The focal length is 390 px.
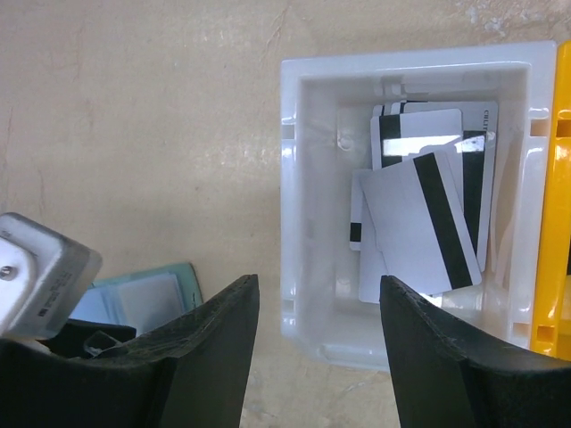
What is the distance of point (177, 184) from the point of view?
309 mm

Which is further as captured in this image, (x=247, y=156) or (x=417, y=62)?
(x=247, y=156)

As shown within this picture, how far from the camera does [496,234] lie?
0.687 feet

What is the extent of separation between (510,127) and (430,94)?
1.80 inches

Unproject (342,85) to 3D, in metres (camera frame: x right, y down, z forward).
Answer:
(0.028, -0.064, 0.191)

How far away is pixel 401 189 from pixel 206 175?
0.146 meters

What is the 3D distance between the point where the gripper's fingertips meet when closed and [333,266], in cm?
10.5

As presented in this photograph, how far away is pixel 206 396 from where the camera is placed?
8.1cm

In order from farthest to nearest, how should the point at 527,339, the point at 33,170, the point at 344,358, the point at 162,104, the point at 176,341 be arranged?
the point at 33,170
the point at 162,104
the point at 344,358
the point at 527,339
the point at 176,341

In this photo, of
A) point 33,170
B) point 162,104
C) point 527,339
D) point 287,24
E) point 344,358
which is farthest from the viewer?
point 33,170

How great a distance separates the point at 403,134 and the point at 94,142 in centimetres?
25.0

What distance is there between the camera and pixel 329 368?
11.12 inches

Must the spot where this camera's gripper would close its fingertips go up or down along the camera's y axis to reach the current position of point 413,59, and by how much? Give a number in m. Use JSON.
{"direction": "up", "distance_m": 0.097}

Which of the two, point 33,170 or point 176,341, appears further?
point 33,170

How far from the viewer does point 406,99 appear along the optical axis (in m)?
0.226

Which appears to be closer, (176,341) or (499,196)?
(176,341)

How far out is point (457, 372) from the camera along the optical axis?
0.060 m

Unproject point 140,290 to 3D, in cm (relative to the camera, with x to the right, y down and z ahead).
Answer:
(-11.9, 6.3, 33.1)

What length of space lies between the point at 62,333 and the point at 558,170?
0.290 meters

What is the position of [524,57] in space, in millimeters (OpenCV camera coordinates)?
(98, -65, 150)

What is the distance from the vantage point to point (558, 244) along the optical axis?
151 millimetres

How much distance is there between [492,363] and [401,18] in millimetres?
232

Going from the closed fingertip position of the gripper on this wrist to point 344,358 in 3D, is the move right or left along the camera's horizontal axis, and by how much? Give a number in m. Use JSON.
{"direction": "right", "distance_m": 0.023}

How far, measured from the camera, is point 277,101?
27.2cm

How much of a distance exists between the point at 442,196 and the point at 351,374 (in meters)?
0.145

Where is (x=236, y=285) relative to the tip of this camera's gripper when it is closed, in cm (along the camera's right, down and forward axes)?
(-2.8, -0.5, -2.0)

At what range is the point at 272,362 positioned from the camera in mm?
299
